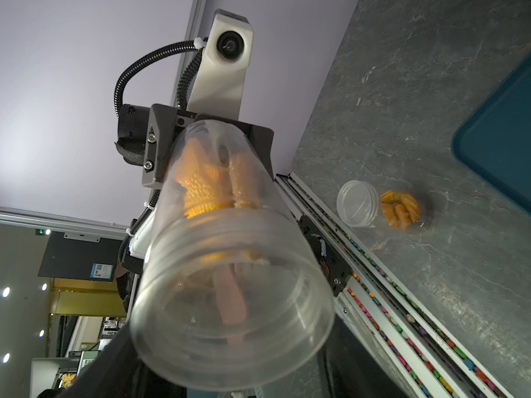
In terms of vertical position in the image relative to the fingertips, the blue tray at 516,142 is further up.
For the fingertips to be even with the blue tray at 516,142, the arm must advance 22.4 centimeters.
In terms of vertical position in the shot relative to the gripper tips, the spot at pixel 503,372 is further down.
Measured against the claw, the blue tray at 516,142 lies right.
